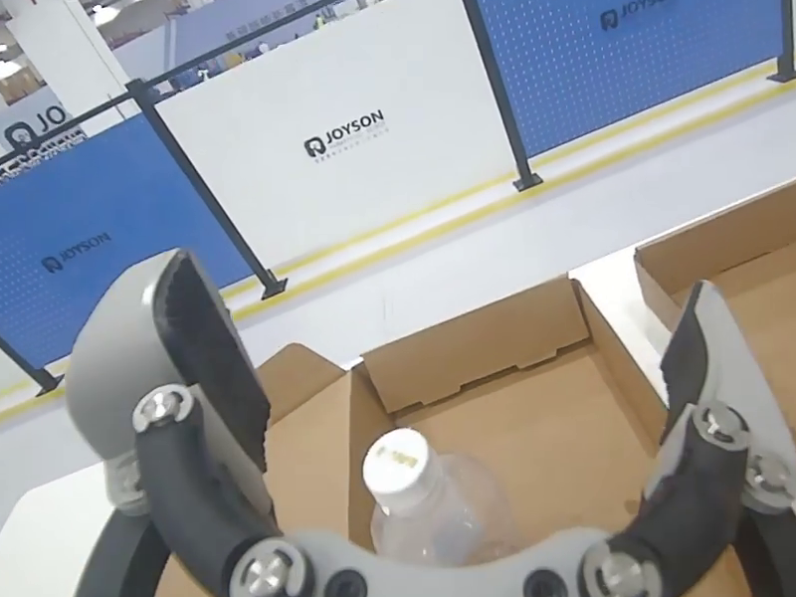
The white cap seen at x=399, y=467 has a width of 3 cm.
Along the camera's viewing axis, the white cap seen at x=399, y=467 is 19 cm out.
